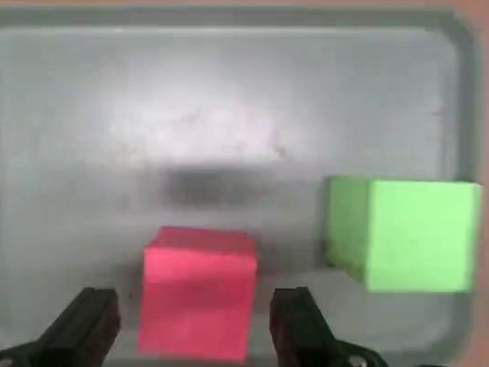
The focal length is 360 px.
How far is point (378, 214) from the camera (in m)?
0.196
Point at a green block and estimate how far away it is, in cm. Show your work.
Position in the image: (401, 231)
Opposite edges: (400, 292), (405, 180)
Size in the image = sqrt((405 - 400)^2 + (292 - 180)^2) = 112 px
Real size ≈ 6.3 cm
Depth = focal length * real size / size in the image = 360 * 6.3 / 112 = 20.2 cm
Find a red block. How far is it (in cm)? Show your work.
Position in the image: (197, 291)
Opposite edges: (142, 289), (253, 298)
Size in the image = sqrt((253 - 142)^2 + (298 - 289)^2) = 111 px
Real size ≈ 6.0 cm
Depth = focal length * real size / size in the image = 360 * 6.0 / 111 = 19.5 cm
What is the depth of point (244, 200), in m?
0.256
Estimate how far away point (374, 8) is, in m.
0.239
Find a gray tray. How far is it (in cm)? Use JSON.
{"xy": [199, 96], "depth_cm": 24.9}
